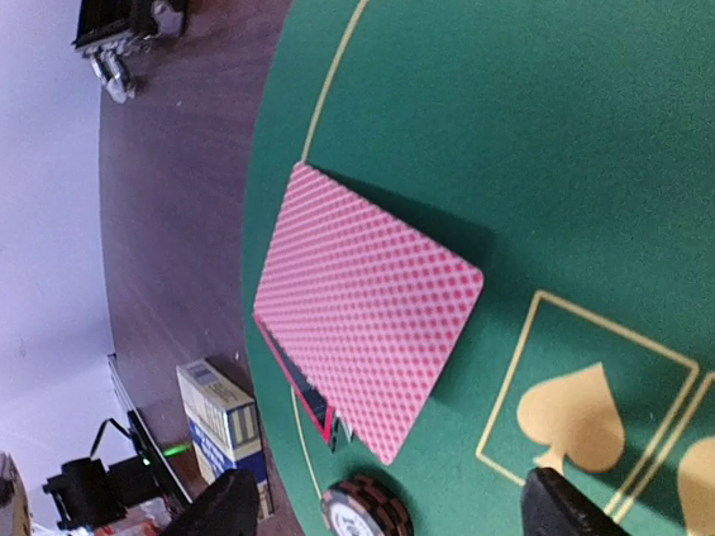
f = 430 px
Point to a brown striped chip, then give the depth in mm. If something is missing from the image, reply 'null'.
(367, 520), 139 mm
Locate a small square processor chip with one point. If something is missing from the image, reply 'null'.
null
